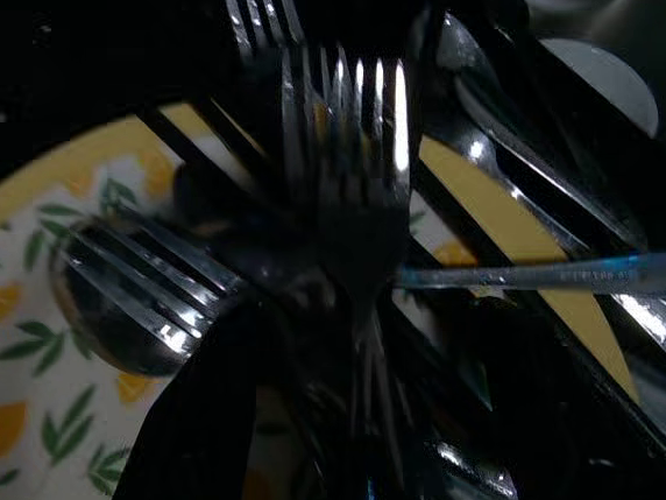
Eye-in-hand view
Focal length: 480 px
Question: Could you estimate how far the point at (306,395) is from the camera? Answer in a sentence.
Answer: In camera coordinates, the point at (306,395) has a depth of 10.9 centimetres.

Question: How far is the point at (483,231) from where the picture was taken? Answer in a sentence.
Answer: The z-distance from the camera to the point at (483,231) is 13.6 centimetres.

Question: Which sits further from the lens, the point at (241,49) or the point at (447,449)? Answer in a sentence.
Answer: Measured from the camera, the farther of the point at (447,449) and the point at (241,49) is the point at (241,49).

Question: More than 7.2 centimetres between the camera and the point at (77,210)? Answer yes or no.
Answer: yes

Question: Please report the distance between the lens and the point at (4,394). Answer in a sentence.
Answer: The estimated depth of the point at (4,394) from the camera is 12.0 centimetres.

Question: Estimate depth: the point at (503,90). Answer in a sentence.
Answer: Seen from the camera, the point at (503,90) lies at a depth of 17.5 centimetres.

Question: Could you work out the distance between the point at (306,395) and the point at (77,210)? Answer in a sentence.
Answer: In the real scene, the point at (306,395) and the point at (77,210) are separated by 8.7 centimetres, point to point.

